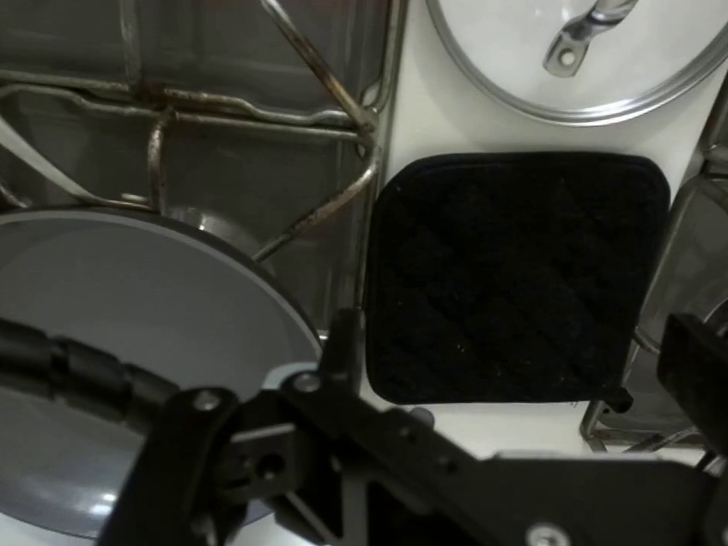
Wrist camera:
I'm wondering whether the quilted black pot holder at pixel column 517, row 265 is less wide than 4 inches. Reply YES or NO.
NO
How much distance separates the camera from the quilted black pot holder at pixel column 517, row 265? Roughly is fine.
13 inches
